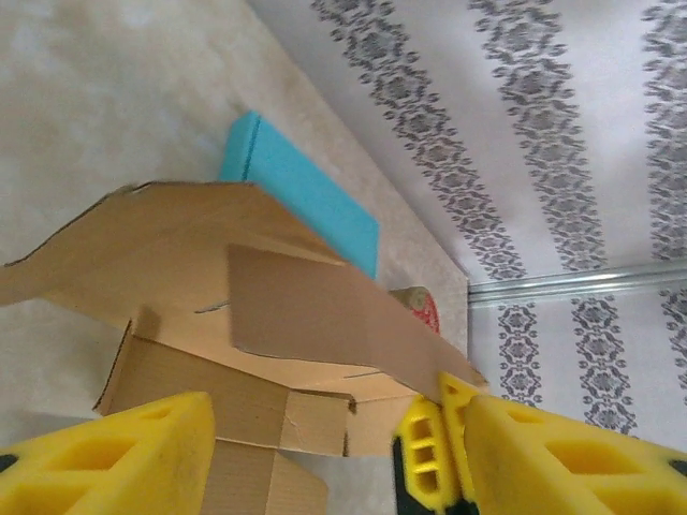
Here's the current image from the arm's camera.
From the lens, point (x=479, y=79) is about 18.2 in away.
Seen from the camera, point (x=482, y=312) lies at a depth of 34.3 in.
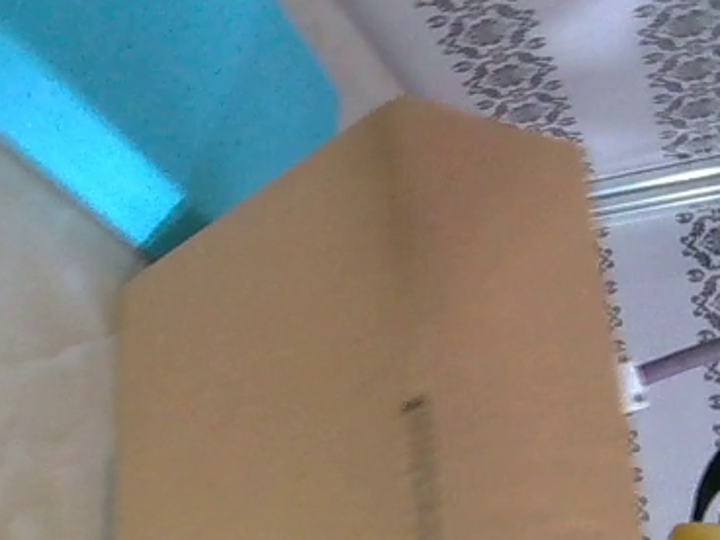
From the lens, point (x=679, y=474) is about 27.4 in away.
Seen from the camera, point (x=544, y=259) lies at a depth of 6.0 in.
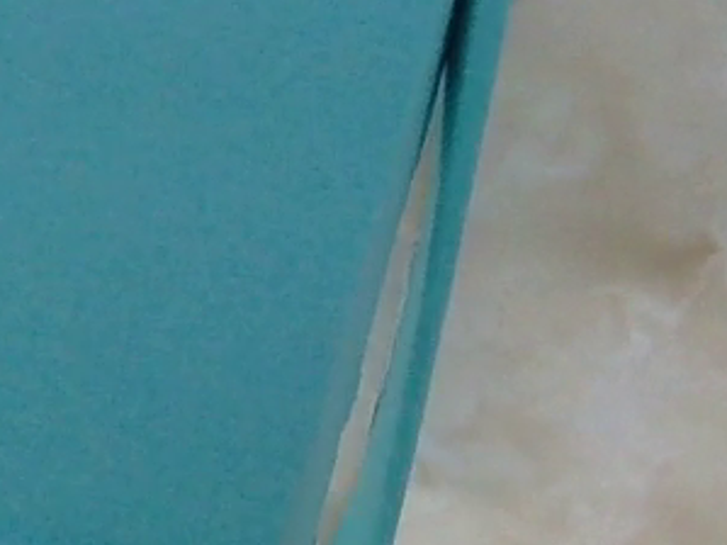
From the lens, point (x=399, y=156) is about 5.0 in away.
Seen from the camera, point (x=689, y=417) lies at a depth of 6.8 in.
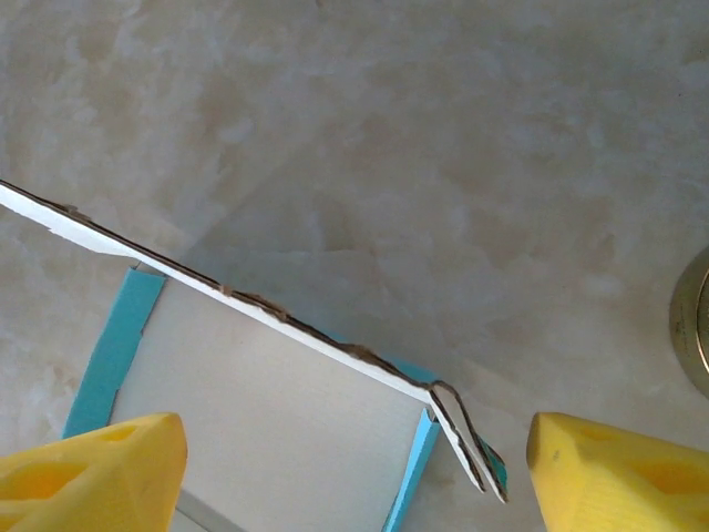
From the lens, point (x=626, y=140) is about 8.8 in away.
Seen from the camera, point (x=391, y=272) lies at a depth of 9.8 in.
